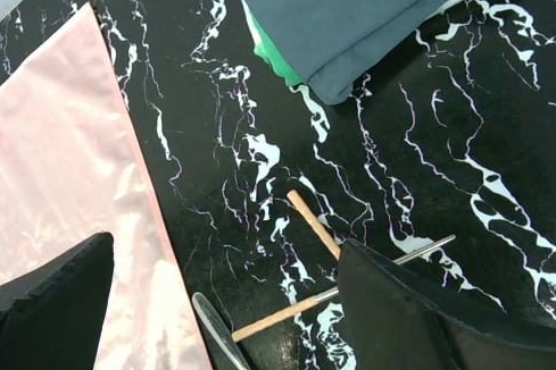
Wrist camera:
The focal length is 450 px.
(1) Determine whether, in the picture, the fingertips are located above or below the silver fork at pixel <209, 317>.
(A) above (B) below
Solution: (A)
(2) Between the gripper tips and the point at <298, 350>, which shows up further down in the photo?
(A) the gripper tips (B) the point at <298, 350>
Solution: (B)
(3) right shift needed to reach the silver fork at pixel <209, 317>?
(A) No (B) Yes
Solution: (A)
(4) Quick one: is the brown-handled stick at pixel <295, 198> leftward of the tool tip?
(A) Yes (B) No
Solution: (B)
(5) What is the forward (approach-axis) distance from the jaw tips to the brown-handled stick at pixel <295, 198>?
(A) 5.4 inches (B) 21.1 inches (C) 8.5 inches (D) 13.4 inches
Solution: (A)
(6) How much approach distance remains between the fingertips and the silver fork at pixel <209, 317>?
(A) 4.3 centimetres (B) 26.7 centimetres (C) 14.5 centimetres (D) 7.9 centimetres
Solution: (D)
